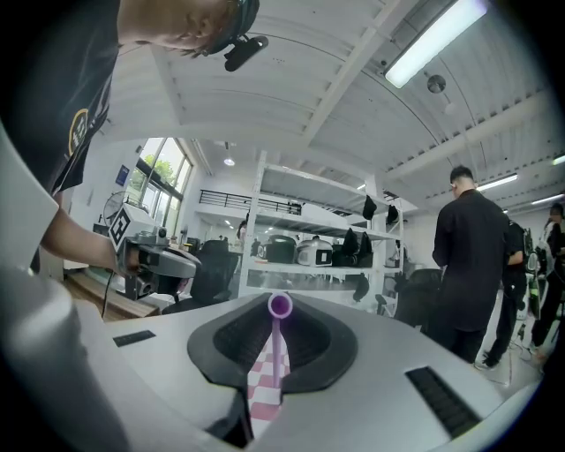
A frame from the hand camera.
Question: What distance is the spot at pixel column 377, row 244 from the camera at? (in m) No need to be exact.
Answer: roughly 1.8 m

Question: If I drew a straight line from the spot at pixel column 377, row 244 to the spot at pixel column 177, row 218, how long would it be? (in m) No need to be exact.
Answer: roughly 7.0 m

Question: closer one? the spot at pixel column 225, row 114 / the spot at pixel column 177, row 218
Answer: the spot at pixel column 225, row 114

